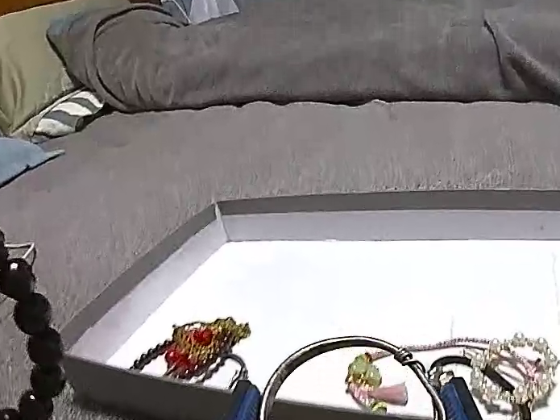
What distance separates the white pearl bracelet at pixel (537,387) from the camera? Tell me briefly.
Maybe 202 millimetres.

